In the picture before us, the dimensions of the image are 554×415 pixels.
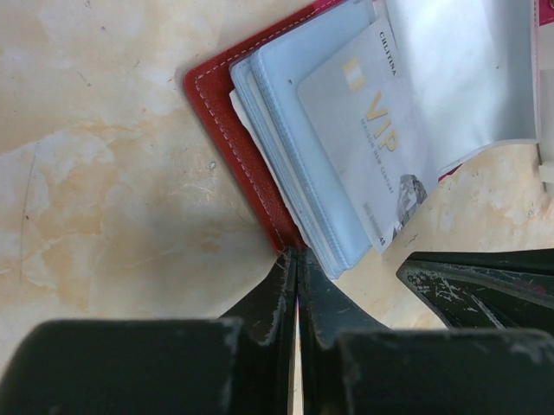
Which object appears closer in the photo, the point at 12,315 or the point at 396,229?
the point at 12,315

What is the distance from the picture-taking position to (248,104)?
0.121m

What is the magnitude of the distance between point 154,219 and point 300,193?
0.168 ft

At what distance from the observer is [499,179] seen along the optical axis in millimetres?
237

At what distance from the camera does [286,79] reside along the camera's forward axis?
122 mm

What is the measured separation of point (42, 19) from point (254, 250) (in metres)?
0.096

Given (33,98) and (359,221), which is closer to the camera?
(33,98)

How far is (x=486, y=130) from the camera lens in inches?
7.07

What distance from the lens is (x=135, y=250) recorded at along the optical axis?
0.122 meters

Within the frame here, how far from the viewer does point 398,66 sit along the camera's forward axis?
0.151 meters

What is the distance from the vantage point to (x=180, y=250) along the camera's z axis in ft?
0.428

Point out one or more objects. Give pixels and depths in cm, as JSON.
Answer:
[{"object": "red card holder", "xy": [222, 121], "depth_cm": 12.5}, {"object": "pale credit card marked VIP", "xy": [361, 147], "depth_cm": 14.7}]

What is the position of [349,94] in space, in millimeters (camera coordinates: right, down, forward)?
(27, -42, 138)

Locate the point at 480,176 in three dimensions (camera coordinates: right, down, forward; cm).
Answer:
(12.6, -1.9, 22.4)

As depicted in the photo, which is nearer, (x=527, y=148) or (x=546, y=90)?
(x=546, y=90)

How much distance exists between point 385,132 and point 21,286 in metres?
0.137

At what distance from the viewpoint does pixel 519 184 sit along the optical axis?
9.95 inches

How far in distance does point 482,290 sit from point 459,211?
0.267 feet
